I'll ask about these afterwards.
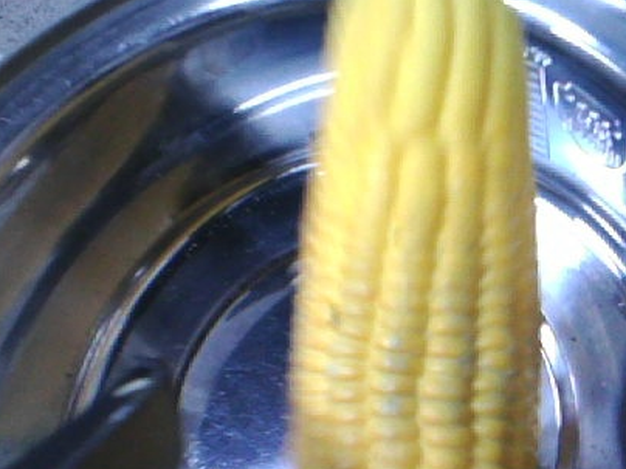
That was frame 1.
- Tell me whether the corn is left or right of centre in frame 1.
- Right.
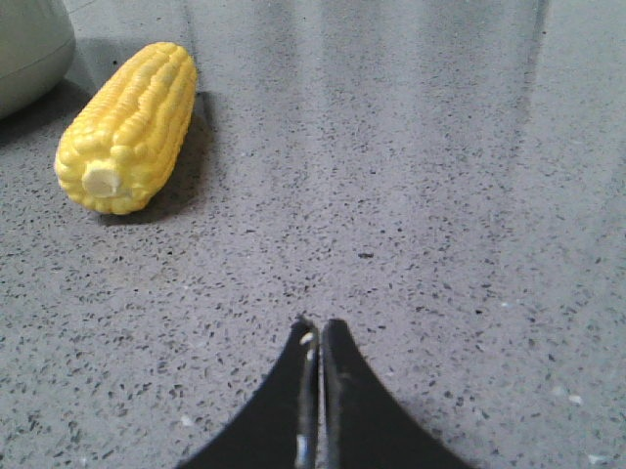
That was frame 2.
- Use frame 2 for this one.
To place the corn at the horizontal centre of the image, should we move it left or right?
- Right.
